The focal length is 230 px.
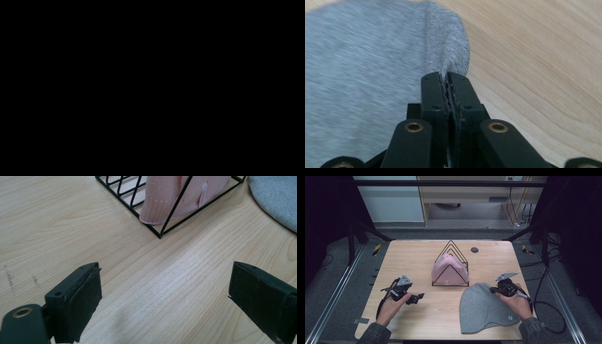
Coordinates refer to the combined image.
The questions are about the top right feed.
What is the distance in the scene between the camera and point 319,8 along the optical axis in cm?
17.0

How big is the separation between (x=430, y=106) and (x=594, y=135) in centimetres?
13.1

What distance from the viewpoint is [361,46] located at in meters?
0.161

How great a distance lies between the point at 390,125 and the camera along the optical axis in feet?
0.464

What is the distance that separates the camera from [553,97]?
168mm

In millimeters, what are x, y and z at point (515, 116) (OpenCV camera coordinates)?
(41, 22, 161)

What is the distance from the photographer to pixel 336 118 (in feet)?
0.477

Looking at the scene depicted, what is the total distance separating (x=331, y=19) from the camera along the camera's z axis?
0.163 m

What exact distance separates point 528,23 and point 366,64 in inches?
5.13

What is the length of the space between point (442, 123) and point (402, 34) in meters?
0.107

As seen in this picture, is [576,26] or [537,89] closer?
[537,89]

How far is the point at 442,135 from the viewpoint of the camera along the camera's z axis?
3.17 inches

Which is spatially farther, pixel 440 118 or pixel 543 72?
pixel 543 72

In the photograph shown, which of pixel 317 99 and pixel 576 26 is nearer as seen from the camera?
pixel 317 99

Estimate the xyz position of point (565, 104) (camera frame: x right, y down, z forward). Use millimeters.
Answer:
(77, 14, 167)

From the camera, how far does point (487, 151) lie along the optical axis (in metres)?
0.067

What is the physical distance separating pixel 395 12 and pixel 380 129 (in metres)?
0.092
